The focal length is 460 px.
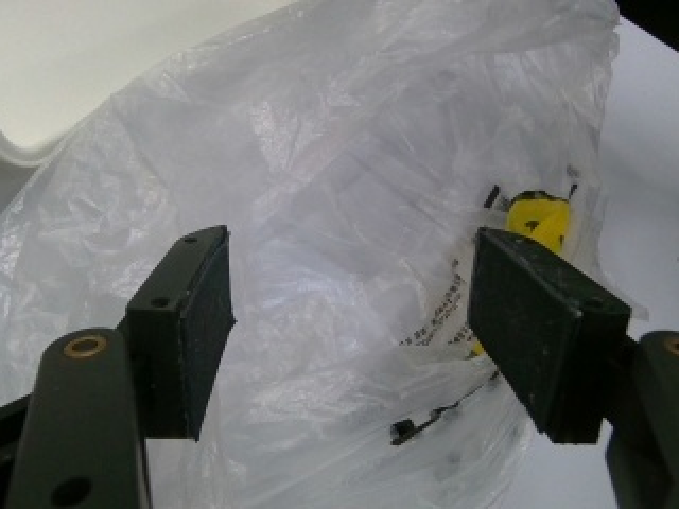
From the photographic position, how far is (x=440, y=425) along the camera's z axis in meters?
0.171

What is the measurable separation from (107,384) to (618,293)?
28.1cm

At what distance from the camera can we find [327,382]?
0.550 feet

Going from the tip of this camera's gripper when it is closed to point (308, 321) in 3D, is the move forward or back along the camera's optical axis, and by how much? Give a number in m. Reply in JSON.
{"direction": "forward", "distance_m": 0.076}

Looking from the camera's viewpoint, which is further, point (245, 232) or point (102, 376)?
point (245, 232)

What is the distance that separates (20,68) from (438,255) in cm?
21.5

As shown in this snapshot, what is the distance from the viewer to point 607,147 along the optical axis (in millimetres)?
345

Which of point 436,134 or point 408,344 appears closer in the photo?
point 408,344

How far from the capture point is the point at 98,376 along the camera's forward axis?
0.207 feet

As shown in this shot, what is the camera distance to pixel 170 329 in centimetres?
7.3

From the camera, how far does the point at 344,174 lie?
0.764ft

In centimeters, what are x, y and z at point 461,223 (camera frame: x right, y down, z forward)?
(6.3, -1.6, 24.7)

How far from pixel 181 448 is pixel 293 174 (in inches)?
5.08

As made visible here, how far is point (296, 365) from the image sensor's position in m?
0.176

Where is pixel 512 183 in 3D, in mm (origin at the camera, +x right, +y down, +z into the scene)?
(100, -42, 276)

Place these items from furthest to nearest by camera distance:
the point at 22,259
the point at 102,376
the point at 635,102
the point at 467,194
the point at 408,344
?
the point at 635,102, the point at 467,194, the point at 408,344, the point at 22,259, the point at 102,376

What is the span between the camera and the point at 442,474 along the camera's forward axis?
6.56 inches

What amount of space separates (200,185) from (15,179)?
0.074 metres

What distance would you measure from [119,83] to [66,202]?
3.19 inches

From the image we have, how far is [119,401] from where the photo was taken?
5.9 cm

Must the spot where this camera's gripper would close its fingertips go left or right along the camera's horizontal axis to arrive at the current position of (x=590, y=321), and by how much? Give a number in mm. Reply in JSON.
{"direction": "right", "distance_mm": 33}

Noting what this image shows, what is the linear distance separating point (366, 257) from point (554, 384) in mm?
147

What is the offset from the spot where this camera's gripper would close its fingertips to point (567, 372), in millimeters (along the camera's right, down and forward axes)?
(31, 15, -44)

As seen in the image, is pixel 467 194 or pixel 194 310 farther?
pixel 467 194

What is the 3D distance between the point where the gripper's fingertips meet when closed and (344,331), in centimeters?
8.5

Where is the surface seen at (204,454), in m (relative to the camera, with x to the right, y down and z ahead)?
(-0.043, 0.064, 0.144)

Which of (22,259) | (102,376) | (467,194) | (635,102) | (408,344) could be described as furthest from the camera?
(635,102)
